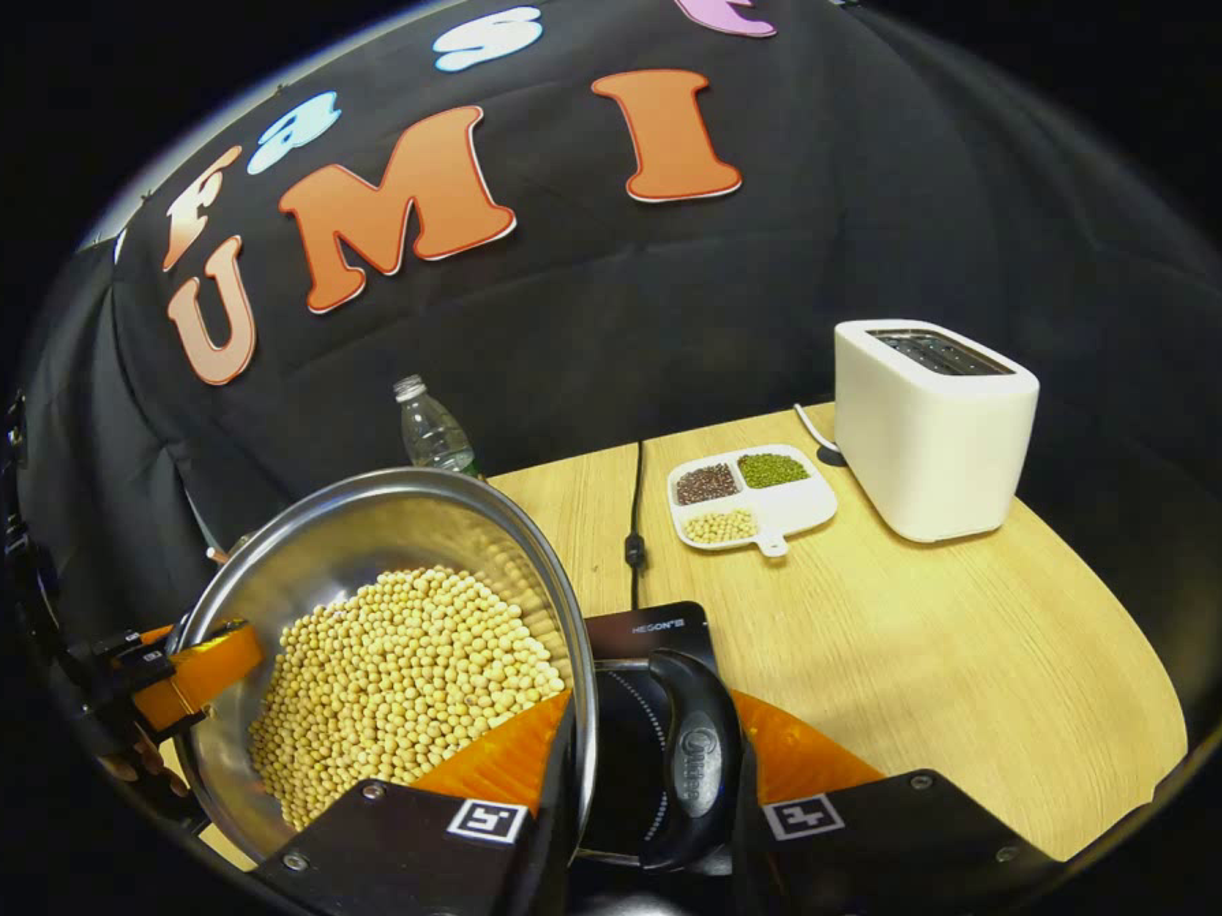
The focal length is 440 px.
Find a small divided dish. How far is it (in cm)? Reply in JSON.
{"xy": [792, 507], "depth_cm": 37.2}
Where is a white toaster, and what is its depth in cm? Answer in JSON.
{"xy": [938, 397], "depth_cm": 22.4}
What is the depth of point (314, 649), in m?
0.191
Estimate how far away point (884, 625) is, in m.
0.255
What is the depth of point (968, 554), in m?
0.276
